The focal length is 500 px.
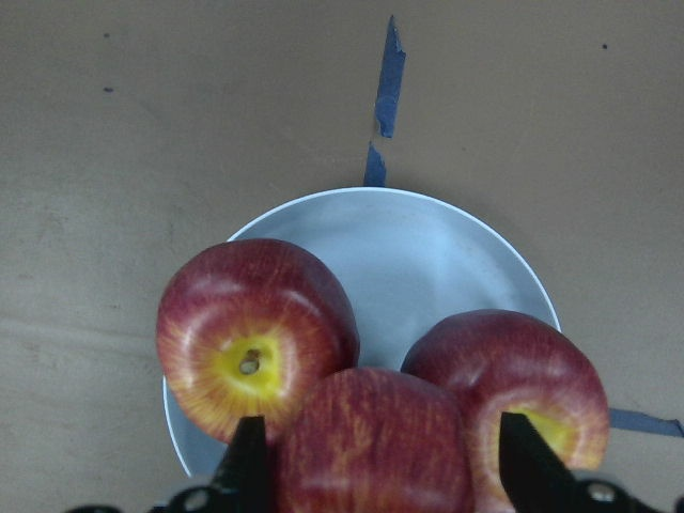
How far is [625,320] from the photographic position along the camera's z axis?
0.242 meters

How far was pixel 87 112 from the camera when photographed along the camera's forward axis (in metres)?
0.229

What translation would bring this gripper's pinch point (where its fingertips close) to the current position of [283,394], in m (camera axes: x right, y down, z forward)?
(-0.033, -0.009, 0.014)

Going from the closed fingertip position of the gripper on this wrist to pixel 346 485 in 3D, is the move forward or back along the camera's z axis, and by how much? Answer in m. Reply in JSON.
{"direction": "back", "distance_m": 0.043}

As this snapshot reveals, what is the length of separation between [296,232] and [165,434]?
0.123 metres

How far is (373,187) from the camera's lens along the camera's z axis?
21.6 cm

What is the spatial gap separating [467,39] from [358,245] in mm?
106

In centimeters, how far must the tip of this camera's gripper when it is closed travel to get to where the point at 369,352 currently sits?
8.0

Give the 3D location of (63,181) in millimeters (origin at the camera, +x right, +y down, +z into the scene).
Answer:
(-132, -35, 233)

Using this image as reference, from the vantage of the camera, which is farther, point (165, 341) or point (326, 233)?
point (326, 233)

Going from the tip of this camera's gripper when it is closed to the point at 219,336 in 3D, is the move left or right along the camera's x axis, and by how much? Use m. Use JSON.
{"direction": "left", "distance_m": 0.054}

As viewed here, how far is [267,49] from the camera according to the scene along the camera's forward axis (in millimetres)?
226

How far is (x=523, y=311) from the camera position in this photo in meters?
0.231

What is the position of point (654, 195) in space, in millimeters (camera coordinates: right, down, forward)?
(147, -29, 234)

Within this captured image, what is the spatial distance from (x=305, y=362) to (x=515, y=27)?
176mm

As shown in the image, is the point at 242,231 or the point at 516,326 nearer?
the point at 516,326

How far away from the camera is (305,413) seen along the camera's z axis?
0.138m

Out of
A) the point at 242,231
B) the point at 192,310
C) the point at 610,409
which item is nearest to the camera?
the point at 192,310

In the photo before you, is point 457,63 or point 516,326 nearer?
point 516,326

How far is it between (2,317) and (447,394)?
218 mm

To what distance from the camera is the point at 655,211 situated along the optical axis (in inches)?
9.26

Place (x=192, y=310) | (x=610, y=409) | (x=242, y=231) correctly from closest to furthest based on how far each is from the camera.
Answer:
1. (x=192, y=310)
2. (x=242, y=231)
3. (x=610, y=409)

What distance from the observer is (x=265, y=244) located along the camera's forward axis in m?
0.188

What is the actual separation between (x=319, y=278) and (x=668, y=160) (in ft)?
0.582

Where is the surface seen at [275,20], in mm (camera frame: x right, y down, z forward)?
(-31, -107, 224)

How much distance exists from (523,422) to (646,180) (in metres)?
0.154

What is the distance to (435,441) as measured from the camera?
0.125m
